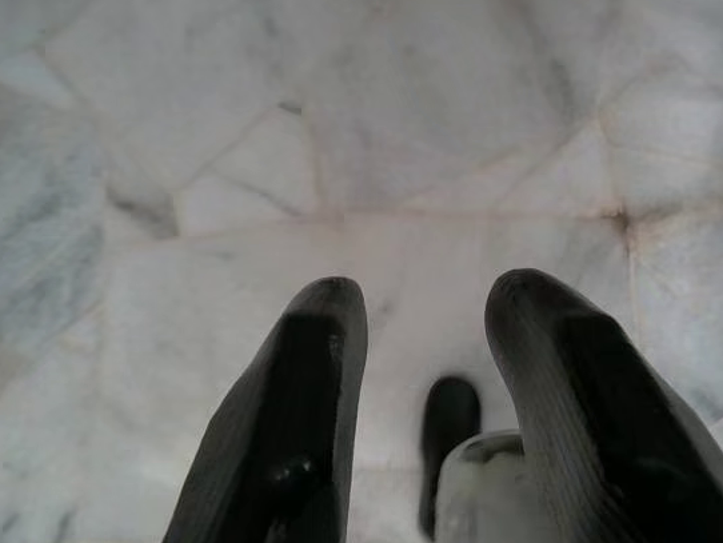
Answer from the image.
What's the straight distance from the point at x=44, y=87 over to the point at x=408, y=60?
[A] 2.10 m
[B] 1.09 m
[C] 0.56 m
Answer: C
Let me check the distance from the point at x=386, y=398 to the point at x=547, y=246.
[A] 0.28 m
[B] 0.58 m
Answer: A
Between the point at x=44, y=87 and the point at x=547, y=246, what's closest to the camera?
[A] the point at x=44, y=87
[B] the point at x=547, y=246
Answer: B
Straight-line distance, the point at x=56, y=419 to the point at x=7, y=471?
[A] 0.06 m
[B] 0.08 m
[C] 0.04 m
[D] 0.02 m
Answer: B
How far from the camera would you say the point at x=386, y=398 is?
[A] 0.96 m
[B] 1.37 m
[C] 0.46 m
[D] 0.67 m
Answer: D
